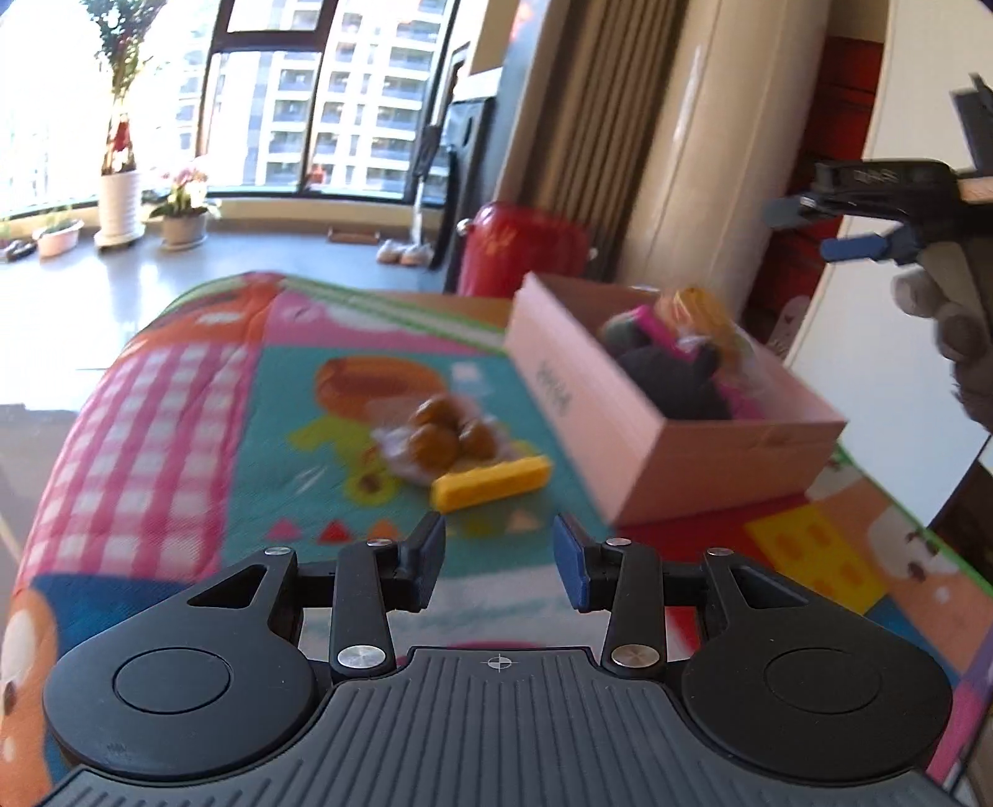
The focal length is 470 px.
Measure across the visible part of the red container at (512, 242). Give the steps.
Physical size ≈ 25.2 cm
Edges: (466, 247), (587, 259)
Size in the image = sqrt((587 - 466)^2 + (259 - 247)^2) = 122 px
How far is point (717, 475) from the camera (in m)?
0.234
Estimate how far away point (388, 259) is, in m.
2.166
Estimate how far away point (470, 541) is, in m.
0.208
